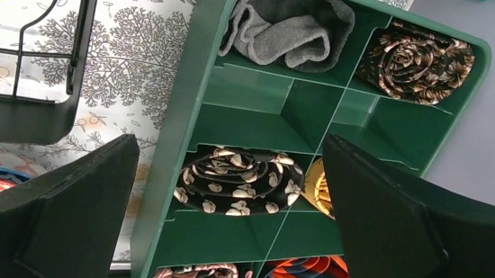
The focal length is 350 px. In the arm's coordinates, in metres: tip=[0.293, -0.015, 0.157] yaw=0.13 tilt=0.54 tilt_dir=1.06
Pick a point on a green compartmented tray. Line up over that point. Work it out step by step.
Green compartmented tray: at (214, 38)
Where the gripper would land: (191, 80)
Gap right in the image: about 0.013 m
Gap up in the image: about 0.027 m
Image right, in the arm's axes = (cos(yaw), sin(yaw)) = (cos(0.13), sin(0.13)) = (0.992, 0.130)
Image up, in the arm's axes = (-sin(yaw), cos(yaw)) = (-0.130, 0.992)
Move = gap right * image right + gap up * image up = 0.013 * (0.992, 0.130) + 0.027 * (-0.130, 0.992) = (0.009, 0.028) m
Goal = tip + move = (0.293, -0.015) + (0.009, 0.028) = (0.302, 0.013) m
Length of the move = sqrt(0.009^2 + 0.028^2) = 0.029 m
Already lined up (within 0.02 m)? 0.029 >= 0.02, so no
